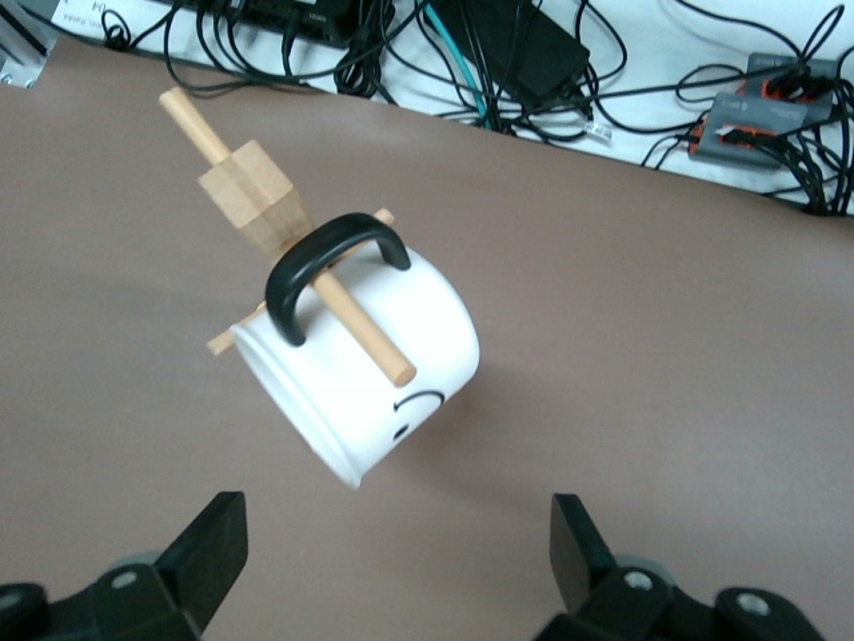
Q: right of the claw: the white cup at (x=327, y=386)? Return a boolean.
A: False
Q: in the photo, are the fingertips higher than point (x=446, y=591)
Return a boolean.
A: True.
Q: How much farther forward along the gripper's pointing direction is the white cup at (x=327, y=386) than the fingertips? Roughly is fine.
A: 5 cm or so.
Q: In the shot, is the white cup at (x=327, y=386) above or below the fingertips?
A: The white cup at (x=327, y=386) appears above the fingertips in the shot.
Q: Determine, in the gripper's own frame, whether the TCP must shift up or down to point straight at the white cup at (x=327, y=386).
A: You'd move up.
